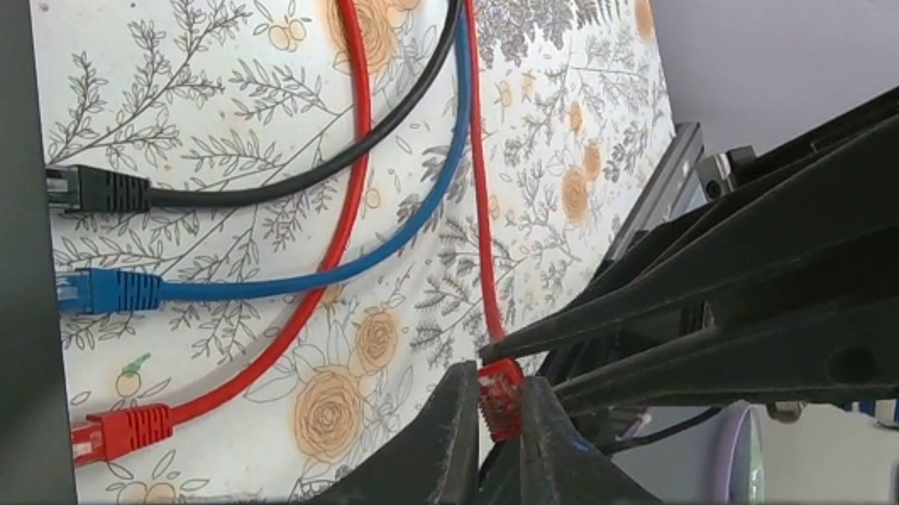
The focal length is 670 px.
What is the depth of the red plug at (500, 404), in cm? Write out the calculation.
True size ≈ 1.9 cm
Endpoints: (500, 361), (500, 441)
Size in pixels = 441 - 361 = 80 px
Depth = focal length × true size / size in pixels = 670 × 1.9 / 80 = 15.9 cm
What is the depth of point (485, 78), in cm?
37.8
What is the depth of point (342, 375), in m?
0.290
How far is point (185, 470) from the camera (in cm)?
22.8
